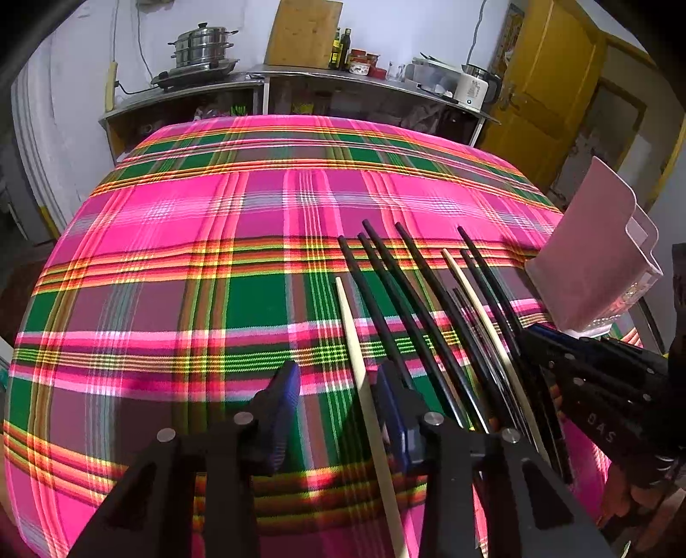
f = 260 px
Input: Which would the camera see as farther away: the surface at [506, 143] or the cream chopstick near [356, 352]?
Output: surface at [506, 143]
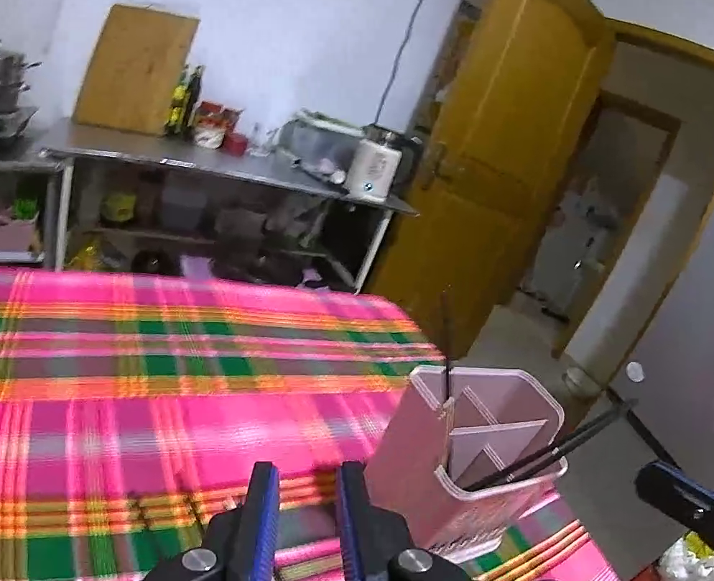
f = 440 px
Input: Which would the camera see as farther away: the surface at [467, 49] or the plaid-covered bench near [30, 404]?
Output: surface at [467, 49]
